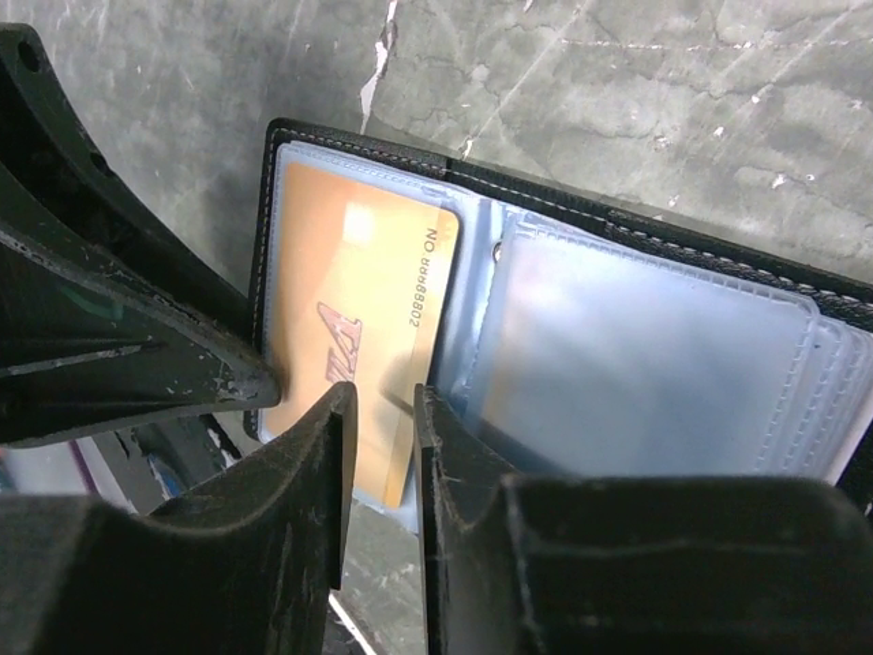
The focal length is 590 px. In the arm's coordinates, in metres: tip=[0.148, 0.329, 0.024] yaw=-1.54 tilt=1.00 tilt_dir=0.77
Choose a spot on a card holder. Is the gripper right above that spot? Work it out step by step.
Card holder: pixel (865, 408)
Spot straight below the gripper: (402, 393)
Gap right in the picture ≈ 0.094 m
Gap up in the picture ≈ 0.018 m, after correcting for the viewing angle (in raw pixels, the point is below the landing spot)
Picture right, in the arm's axes = (cos(yaw), sin(yaw)) = (cos(-1.54), sin(-1.54)) = (0.031, -1.000)
Picture up, in the arm's axes = (-sin(yaw), cos(yaw)) = (1.000, 0.031)
Move = gap right · picture right + gap up · picture up = 0.094 · (0.031, -1.000) + 0.018 · (1.000, 0.031) = (0.021, -0.093) m
Target = tip + move = (0.148, 0.329) + (0.021, -0.093) = (0.169, 0.236) m
Distance to move = √(0.021² + (-0.093)²) = 0.095 m
Lined up (within 0.02 m)? 0.095 ≥ 0.02, so no
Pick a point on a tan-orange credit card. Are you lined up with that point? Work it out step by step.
Tan-orange credit card: pixel (366, 239)
Spot straight below the gripper: (402, 393)
Gap right in the picture ≈ -0.010 m
Gap up in the picture ≈ 0.038 m
Picture right, in the arm's axes = (cos(yaw), sin(yaw)) = (cos(-1.54), sin(-1.54)) = (0.031, -1.000)
Picture up, in the arm's axes = (-sin(yaw), cos(yaw)) = (1.000, 0.031)
Move = gap right · picture right + gap up · picture up = -0.010 · (0.031, -1.000) + 0.038 · (1.000, 0.031) = (0.038, 0.011) m
Target = tip + move = (0.148, 0.329) + (0.038, 0.011) = (0.186, 0.340) m
Distance to move = √(0.038² + 0.011²) = 0.040 m
Lined up (within 0.02 m)? 0.040 ≥ 0.02, so no
